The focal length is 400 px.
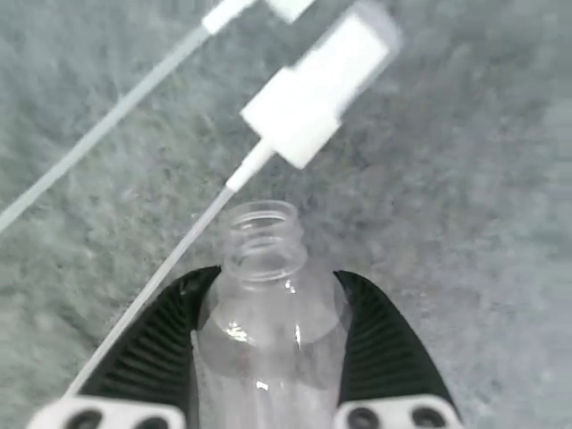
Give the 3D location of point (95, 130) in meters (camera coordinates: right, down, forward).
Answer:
(-0.059, -0.025, 0.119)

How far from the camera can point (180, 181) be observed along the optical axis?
0.126m

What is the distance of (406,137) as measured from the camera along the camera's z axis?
0.125 metres

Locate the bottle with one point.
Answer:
(269,340)

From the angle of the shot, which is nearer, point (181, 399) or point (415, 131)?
point (181, 399)

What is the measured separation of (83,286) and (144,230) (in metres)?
0.030

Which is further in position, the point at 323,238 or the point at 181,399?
the point at 323,238

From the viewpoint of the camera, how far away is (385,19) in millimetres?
112

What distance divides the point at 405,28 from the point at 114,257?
4.49 inches

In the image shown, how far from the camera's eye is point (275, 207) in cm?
13.0

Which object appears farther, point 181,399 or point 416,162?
point 416,162

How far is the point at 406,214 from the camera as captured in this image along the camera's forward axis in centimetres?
13.5

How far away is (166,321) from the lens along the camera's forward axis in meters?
0.103

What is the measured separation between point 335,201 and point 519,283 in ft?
0.249

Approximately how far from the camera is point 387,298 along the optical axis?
116mm

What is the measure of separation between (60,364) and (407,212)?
13.5cm

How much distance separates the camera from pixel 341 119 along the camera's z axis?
0.400ft

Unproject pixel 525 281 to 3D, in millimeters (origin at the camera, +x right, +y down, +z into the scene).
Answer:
(84, 24, 147)
